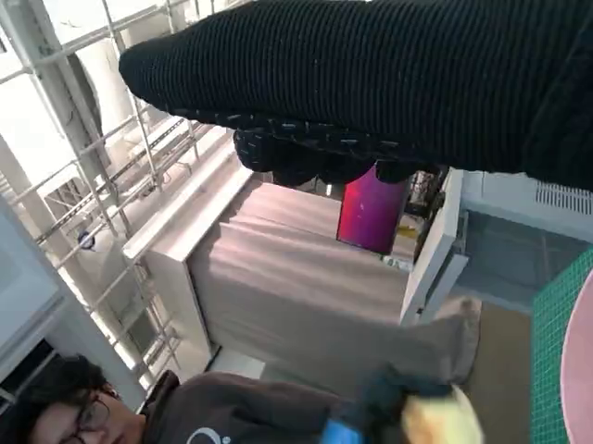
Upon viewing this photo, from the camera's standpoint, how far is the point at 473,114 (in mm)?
60

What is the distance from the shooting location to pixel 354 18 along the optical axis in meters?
0.07

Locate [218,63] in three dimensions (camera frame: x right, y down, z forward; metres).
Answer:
(-0.015, -0.031, 0.074)

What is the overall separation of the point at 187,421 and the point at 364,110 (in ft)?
2.34

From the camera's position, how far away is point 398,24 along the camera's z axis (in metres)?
0.06

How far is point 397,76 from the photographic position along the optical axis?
0.06 meters

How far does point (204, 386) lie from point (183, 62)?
721 millimetres

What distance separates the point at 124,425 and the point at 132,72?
72.4 cm

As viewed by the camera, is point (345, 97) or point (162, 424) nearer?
point (345, 97)

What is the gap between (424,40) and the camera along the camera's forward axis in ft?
0.20

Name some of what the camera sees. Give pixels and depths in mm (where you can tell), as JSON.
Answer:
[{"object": "person", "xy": [241, 407], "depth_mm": 658}, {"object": "beige curtain", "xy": [306, 288]}]

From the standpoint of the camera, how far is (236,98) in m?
0.07

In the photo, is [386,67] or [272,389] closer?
[386,67]

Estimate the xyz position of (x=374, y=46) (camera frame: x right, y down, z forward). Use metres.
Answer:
(0.013, -0.030, 0.063)

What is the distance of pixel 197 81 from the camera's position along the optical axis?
0.08 meters

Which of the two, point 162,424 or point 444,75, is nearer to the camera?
point 444,75

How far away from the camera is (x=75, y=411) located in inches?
23.83
